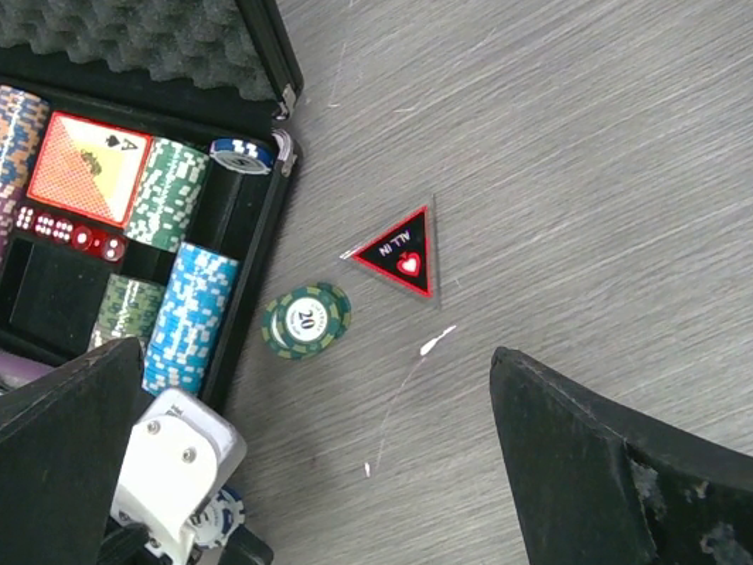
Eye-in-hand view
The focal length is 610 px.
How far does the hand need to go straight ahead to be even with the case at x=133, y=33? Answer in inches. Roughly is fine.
10
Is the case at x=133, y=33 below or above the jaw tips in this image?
above
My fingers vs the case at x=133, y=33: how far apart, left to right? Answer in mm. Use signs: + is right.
-111
